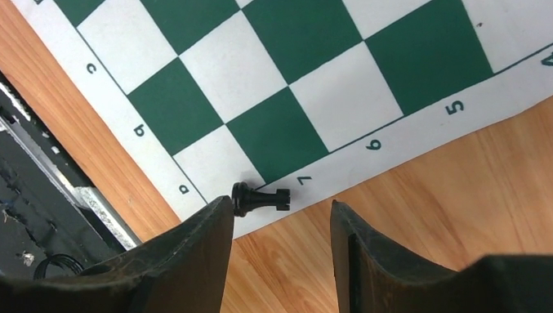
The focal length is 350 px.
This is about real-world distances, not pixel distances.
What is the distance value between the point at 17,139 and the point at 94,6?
10.1cm

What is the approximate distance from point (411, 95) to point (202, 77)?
9.4cm

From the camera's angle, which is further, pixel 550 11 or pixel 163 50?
pixel 163 50

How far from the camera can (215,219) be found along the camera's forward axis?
121 mm

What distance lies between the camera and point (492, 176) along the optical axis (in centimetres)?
15.1

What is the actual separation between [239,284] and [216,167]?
0.262ft

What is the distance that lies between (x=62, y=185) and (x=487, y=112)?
0.760 feet

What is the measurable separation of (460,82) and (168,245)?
124 millimetres

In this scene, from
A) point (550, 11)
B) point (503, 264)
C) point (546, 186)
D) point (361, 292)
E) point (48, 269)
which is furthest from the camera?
point (48, 269)

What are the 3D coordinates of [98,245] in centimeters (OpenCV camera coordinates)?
(-11.4, 5.8, 22.9)

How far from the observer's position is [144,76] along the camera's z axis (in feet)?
0.56

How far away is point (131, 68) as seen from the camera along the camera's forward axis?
0.563ft

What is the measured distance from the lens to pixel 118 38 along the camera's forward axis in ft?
0.55

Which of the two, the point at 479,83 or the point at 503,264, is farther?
the point at 479,83

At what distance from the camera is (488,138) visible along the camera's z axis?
14.5cm

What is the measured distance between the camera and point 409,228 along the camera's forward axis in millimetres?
171

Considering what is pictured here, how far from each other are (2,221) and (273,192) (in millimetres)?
187

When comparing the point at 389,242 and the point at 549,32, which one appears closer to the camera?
the point at 389,242

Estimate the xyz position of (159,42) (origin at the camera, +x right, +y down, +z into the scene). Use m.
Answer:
(-0.053, -0.052, 0.163)

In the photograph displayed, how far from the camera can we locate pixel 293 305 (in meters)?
0.21

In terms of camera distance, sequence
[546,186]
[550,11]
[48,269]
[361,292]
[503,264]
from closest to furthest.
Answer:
[503,264], [361,292], [550,11], [546,186], [48,269]

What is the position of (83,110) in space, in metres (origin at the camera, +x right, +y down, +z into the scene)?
(-0.101, -0.024, 0.190)

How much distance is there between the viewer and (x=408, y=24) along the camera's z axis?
13.5cm
